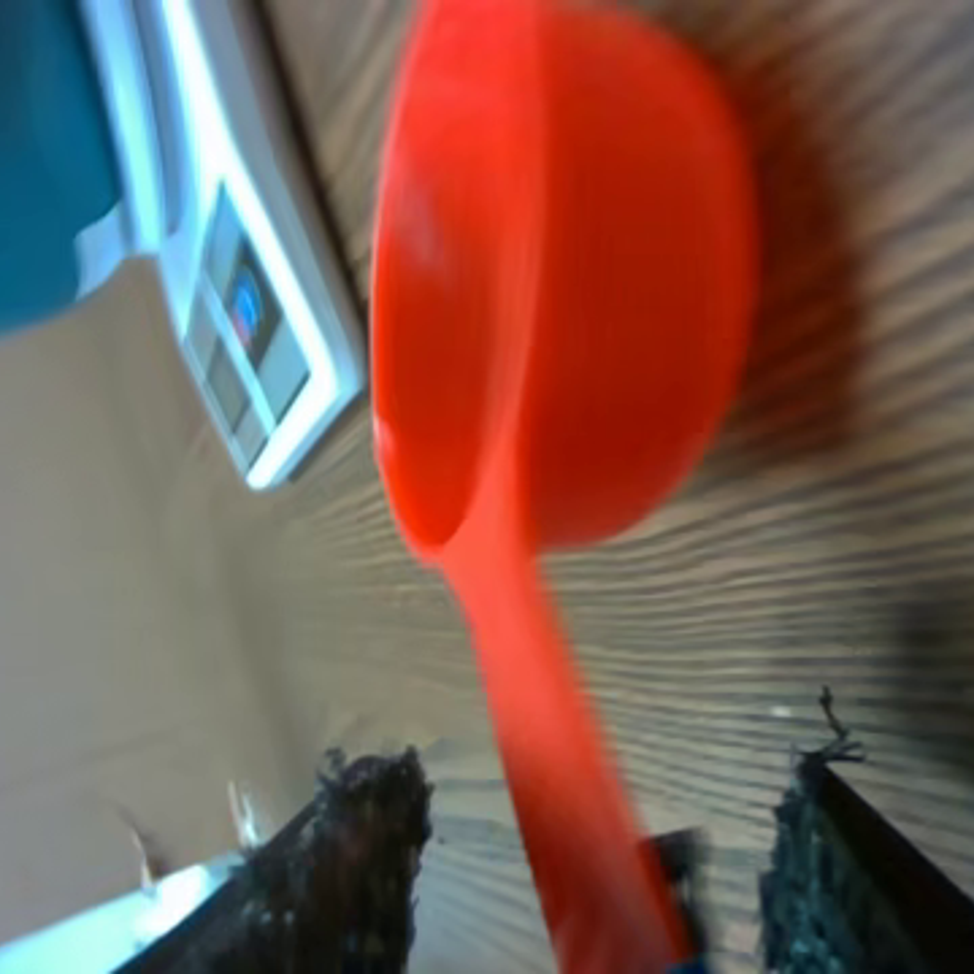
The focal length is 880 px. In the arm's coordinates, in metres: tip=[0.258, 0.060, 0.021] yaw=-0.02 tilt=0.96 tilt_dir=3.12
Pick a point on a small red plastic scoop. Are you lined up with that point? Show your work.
Small red plastic scoop: pixel (566, 206)
Spot straight below the gripper: (826, 692)
Offset right in the picture ≈ -0.012 m
Offset up in the picture ≈ 0.061 m
Picture right, in the arm's axes = (cos(yaw), sin(yaw)) = (cos(-0.02), sin(-0.02)) = (1.000, -0.020)
Picture up, in the arm's axes = (-sin(yaw), cos(yaw)) = (0.020, 1.000)
Move = offset right × picture right + offset up × picture up = -0.012 × (1.000, -0.020) + 0.061 × (0.020, 1.000) = (-0.011, 0.061) m
New position = tip + move = (0.258, 0.060) + (-0.011, 0.061) = (0.247, 0.121) m
Length of the move = √((-0.011)² + 0.061²) = 0.062 m
Lined up (within 0.02 m)? 0.062 ≥ 0.02, so no
